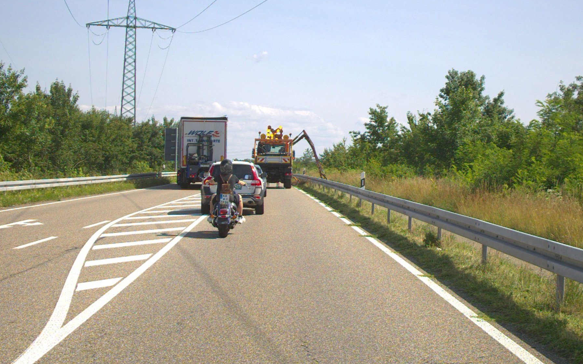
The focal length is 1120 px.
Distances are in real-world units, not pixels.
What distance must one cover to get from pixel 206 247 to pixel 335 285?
246 inches

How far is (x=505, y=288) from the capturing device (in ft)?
42.9

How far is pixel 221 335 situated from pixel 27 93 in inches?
1846

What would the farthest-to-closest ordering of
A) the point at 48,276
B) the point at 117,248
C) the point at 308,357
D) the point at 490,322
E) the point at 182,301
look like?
the point at 117,248
the point at 48,276
the point at 182,301
the point at 490,322
the point at 308,357

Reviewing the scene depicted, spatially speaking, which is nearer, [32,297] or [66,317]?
[66,317]

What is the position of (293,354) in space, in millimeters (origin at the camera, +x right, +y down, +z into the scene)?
(14, 1386, 9049)

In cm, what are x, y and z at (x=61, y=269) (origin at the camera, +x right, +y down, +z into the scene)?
(-323, 121, 1568)

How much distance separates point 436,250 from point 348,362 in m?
9.88

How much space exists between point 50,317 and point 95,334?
1.19 m

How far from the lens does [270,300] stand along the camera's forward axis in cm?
1231

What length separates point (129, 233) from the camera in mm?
23049

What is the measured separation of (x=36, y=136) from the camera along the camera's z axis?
6111 cm

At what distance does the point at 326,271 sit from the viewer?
15.6 meters

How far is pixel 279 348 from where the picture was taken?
30.1 feet

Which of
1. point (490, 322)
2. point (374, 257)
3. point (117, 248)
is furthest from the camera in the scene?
point (117, 248)

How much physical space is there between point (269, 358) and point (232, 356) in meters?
0.38

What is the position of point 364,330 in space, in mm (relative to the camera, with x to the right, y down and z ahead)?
(670, 1352, 10216)

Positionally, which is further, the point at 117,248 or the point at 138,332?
the point at 117,248

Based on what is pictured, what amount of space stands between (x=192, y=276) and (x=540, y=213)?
507 inches

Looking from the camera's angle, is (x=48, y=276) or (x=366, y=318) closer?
(x=366, y=318)

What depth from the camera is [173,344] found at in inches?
369

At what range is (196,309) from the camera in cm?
1160

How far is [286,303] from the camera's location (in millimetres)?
12067
